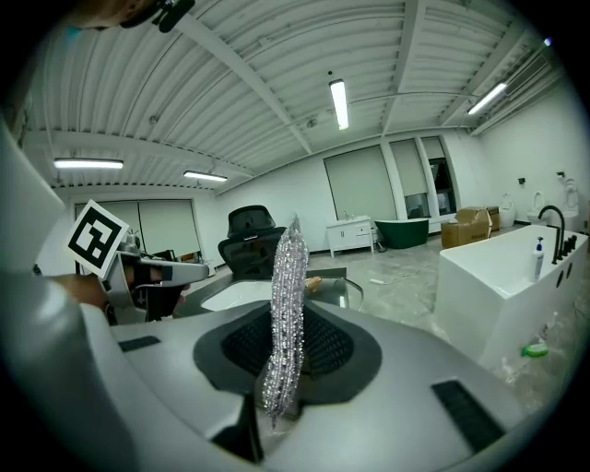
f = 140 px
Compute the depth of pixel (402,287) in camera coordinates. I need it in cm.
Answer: ~136.0 centimeters
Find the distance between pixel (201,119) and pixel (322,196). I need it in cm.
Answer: ~299.1 centimeters
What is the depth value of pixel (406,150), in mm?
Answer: ~2678 millimeters
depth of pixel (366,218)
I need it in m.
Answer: ~2.782 meters
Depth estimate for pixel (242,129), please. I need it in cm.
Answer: ~206.4 centimeters
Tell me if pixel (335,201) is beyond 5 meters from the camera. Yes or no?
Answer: no
